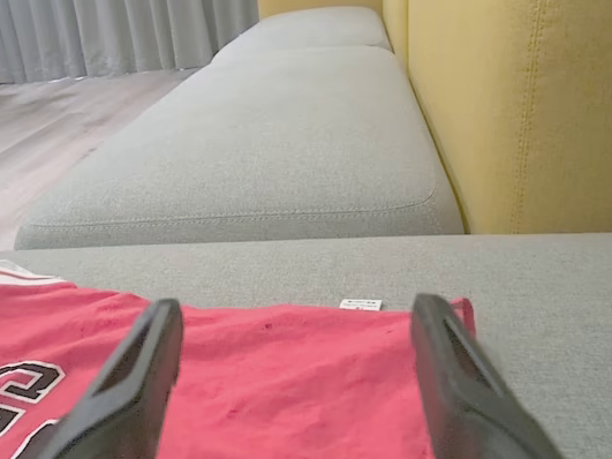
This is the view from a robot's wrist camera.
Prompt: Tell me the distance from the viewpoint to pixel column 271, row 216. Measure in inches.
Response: About 25.6 in.

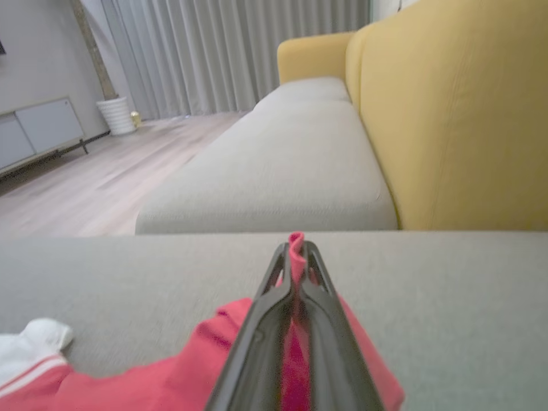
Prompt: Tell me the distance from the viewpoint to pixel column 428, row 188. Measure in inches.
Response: About 17.6 in.

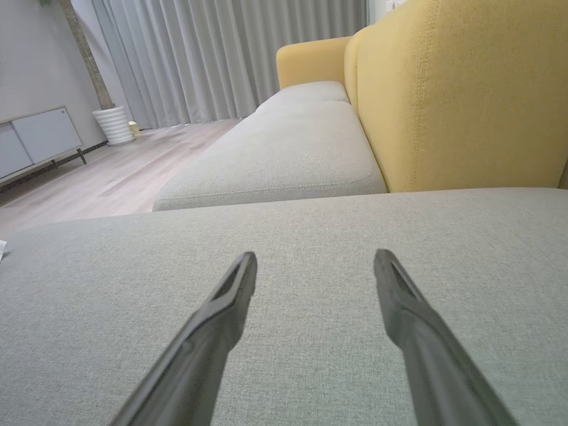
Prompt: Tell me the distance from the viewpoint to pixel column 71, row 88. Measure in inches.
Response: About 122.5 in.

